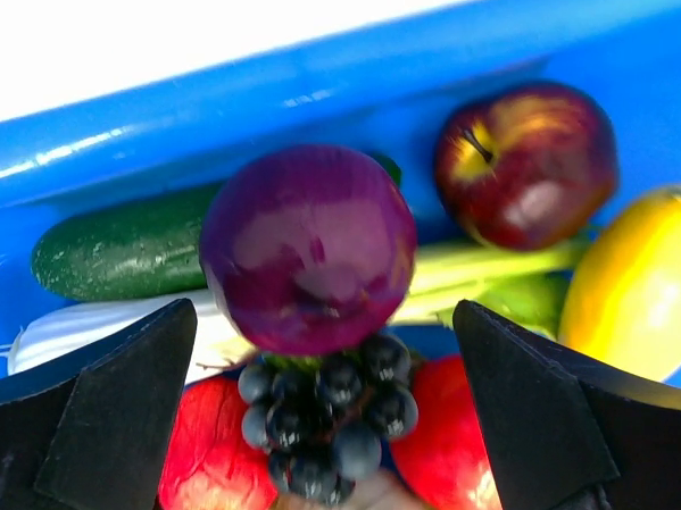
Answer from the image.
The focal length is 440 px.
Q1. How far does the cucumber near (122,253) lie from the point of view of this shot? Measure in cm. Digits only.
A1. 18.3

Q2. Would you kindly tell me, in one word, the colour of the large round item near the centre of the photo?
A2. Purple

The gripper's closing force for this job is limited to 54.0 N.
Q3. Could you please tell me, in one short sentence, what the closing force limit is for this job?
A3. The closing force limit is 54.0 N.

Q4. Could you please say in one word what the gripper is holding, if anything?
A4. Nothing

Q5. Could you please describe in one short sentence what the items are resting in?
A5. The items are resting in a blue plastic container.

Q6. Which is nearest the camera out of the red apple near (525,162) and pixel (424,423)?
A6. red apple near (525,162)

